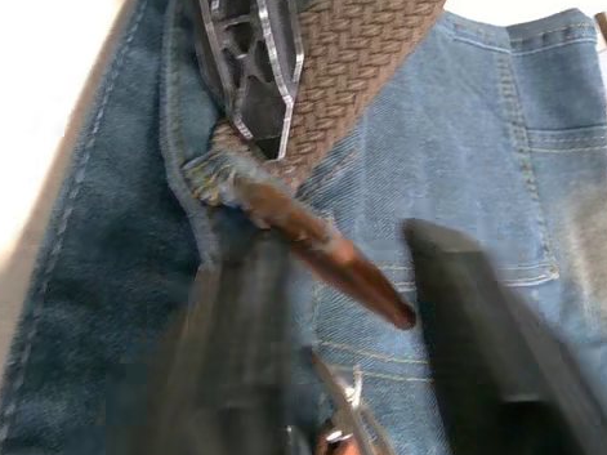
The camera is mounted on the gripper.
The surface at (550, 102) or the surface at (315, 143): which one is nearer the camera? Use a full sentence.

Between the surface at (550, 102) and the surface at (315, 143), the one closer to the camera is the surface at (315, 143).

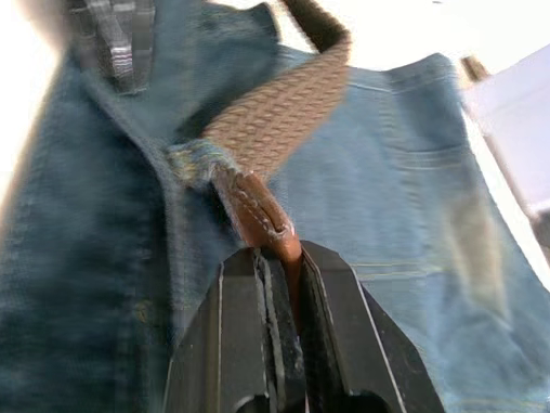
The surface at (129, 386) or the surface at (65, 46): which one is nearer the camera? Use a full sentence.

Between the surface at (129, 386) and the surface at (65, 46), the one closer to the camera is the surface at (129, 386).

